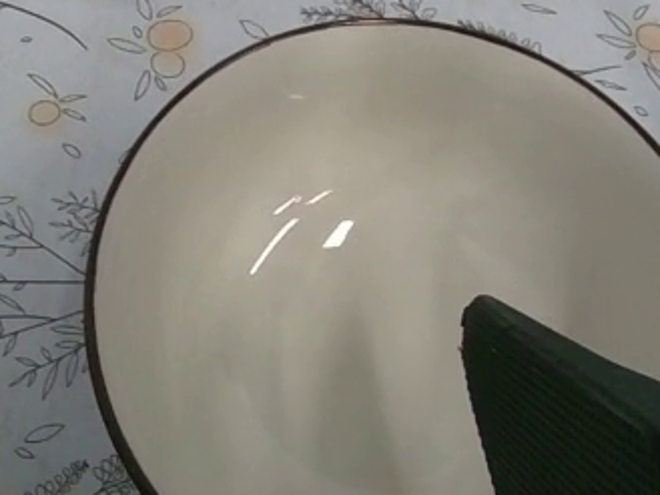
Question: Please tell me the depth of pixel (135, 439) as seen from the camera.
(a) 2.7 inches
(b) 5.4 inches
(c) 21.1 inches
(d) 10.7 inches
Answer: b

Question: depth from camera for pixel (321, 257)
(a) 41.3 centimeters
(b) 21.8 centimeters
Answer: b

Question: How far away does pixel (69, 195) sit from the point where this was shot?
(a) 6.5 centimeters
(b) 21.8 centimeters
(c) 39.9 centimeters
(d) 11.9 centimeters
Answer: b

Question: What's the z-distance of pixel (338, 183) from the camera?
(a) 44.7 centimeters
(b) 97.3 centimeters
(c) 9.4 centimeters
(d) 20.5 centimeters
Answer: d

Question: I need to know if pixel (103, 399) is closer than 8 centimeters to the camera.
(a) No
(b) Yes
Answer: a

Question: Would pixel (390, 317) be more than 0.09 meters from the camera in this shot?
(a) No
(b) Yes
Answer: b

